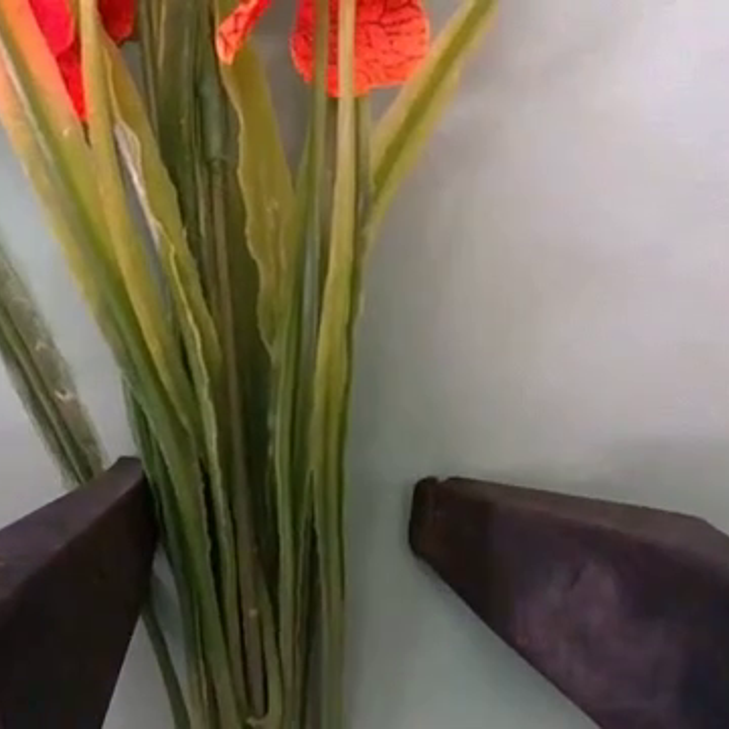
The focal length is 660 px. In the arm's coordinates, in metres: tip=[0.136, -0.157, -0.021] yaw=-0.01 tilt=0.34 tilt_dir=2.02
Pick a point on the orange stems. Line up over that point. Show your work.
Orange stems: pixel (227, 406)
Spot straight below the gripper: (354, 484)
Offset right in the image ~ -0.017 m
Offset up in the image ~ 0.015 m
Image right, in the arm's axes = (cos(yaw), sin(yaw)) = (cos(-0.01), sin(-0.01)) = (1.000, -0.010)
Image up, in the arm's axes = (-sin(yaw), cos(yaw)) = (0.010, 1.000)
Move = offset right * image right + offset up * image up = -0.017 * (1.000, -0.010) + 0.015 * (0.010, 1.000) = (-0.017, 0.015) m
New position = tip + move = (0.136, -0.157) + (-0.017, 0.015) = (0.119, -0.142) m
Length of the move = sqrt((-0.017)**2 + 0.015**2) = 0.023 m
Lined up already (within 0.02 m)? 0.023 >= 0.02, so no
